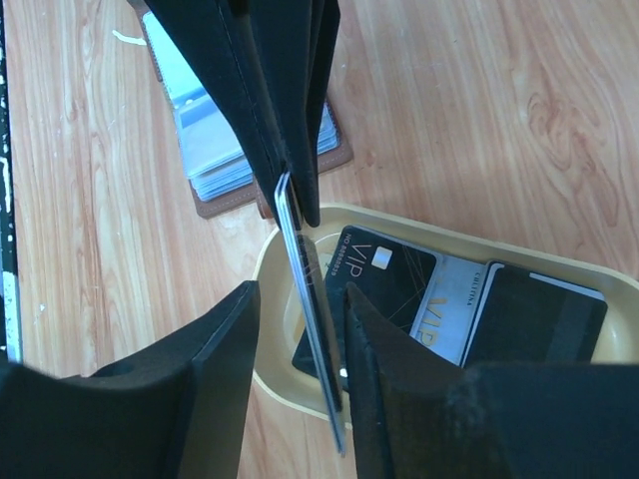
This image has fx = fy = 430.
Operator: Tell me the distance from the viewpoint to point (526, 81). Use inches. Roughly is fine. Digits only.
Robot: 10
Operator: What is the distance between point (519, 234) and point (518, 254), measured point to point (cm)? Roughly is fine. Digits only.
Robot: 4
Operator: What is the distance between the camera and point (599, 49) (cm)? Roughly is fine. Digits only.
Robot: 24
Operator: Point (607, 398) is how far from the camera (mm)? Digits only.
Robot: 32
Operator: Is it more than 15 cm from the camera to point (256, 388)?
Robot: Yes.
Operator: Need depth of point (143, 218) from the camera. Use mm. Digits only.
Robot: 287
